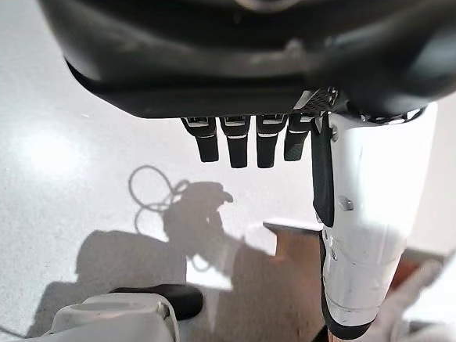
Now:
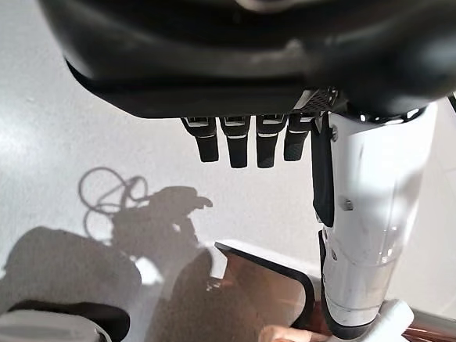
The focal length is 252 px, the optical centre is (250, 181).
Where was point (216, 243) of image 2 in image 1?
[264, 223]
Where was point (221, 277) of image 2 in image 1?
[274, 254]
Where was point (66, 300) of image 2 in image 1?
[147, 285]
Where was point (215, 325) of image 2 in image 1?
[275, 297]
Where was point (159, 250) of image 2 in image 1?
[215, 234]
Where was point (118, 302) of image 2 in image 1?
[189, 283]
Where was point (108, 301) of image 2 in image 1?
[181, 283]
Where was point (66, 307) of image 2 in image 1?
[148, 290]
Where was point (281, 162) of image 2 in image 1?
hidden
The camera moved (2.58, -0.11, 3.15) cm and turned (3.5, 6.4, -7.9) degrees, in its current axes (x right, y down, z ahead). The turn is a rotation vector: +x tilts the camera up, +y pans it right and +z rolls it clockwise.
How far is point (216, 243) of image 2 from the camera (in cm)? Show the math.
In image 1: (264, 223)
Lens distortion: small
Corrected for the turn = (264, 223) rotated by (-3.5, -6.4, 7.9) degrees = (229, 239)
Parallax in x = 229 - 216 = 13 px
Pixels from centre = 229 - 250 = -21 px
Depth = (focal length · move right - pixels from centre · move ahead) / parallax = (252 · 2.58 - (-21) · 3.15) / 13 = (650.16 - (-66.15)) / 13 = 716.31 / 13 = 55.1 cm
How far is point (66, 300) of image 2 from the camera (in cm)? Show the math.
In image 1: (147, 285)
Lens distortion: small
Corrected for the turn = (147, 285) rotated by (-3.5, -6.4, 7.9) degrees = (93, 292)
Parallax in x = 93 - 66 = 27 px
Pixels from centre = 93 - 250 = -157 px
Depth = (focal length · move right - pixels from centre · move ahead) / parallax = (252 · 2.58 - (-157) · 3.15) / 27 = (650.16 - (-494.55)) / 27 = 1144.71 / 27 = 42.4 cm
